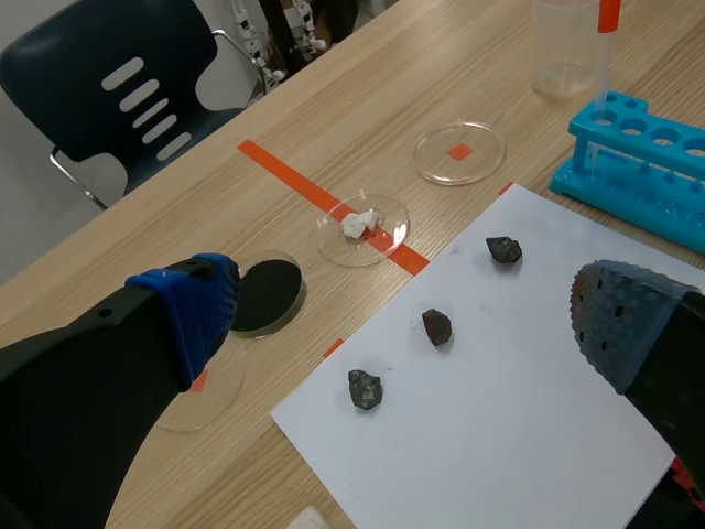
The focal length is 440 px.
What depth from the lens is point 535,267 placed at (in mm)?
345

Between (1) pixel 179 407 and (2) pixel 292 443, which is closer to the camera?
(2) pixel 292 443

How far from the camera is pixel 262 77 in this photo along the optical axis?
124.8 cm

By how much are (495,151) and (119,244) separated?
427 mm

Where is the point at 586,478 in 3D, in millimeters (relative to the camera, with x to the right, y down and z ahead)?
(136, 122, 254)

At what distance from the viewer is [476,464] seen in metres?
0.274

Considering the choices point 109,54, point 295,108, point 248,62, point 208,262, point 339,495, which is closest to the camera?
point 208,262

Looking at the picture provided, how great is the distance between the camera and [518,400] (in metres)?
0.289

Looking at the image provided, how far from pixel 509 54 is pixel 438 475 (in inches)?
18.96

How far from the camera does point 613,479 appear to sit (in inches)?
9.87

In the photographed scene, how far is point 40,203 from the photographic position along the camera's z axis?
95.2 centimetres

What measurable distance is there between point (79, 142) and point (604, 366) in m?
1.099

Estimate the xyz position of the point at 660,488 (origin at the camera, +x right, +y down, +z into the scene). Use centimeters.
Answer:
(17.3, 12.3, 24.4)

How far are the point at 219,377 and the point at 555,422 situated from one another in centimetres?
25.6

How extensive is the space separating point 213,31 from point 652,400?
4.270 ft

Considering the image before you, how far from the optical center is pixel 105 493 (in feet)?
0.238

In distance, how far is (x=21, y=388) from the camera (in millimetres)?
57

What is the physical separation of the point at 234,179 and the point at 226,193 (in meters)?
0.023

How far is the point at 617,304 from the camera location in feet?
0.306

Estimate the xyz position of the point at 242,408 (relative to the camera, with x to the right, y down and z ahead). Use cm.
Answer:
(-8.9, 10.6, 33.8)

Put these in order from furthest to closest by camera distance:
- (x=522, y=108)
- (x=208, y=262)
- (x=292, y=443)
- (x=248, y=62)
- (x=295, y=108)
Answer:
(x=248, y=62)
(x=295, y=108)
(x=522, y=108)
(x=292, y=443)
(x=208, y=262)

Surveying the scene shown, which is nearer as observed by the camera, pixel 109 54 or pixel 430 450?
pixel 430 450

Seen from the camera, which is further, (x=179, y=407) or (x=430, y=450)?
(x=179, y=407)
